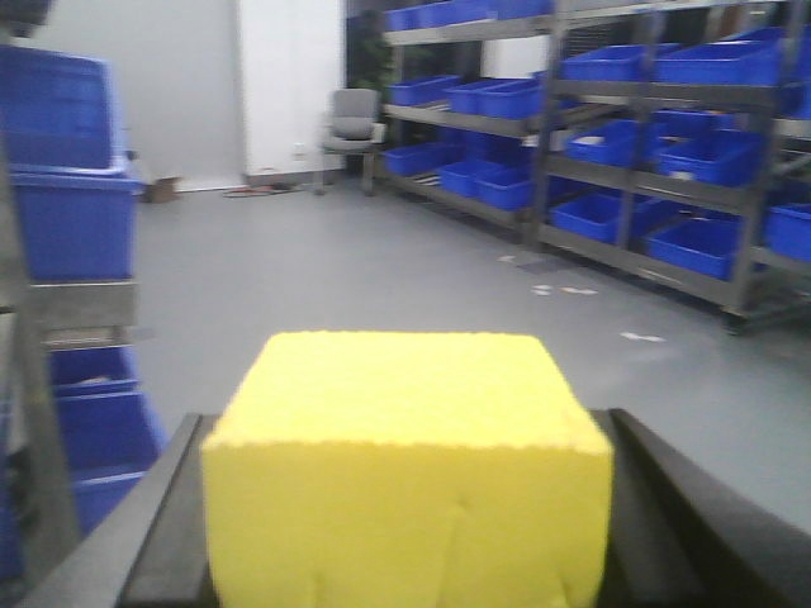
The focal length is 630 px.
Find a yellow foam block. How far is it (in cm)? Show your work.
Location: (403, 469)
Edge pixels: (202, 469), (612, 469)
Size in the image = 612 − 202 = 410 px
Actual size ≈ 4.9 cm
Distance = focal length × actual size ÷ size in the image = 630 × 4.9 ÷ 410 = 7.5 cm
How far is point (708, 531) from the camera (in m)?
0.08
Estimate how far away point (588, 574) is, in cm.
8.0
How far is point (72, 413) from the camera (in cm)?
129.7
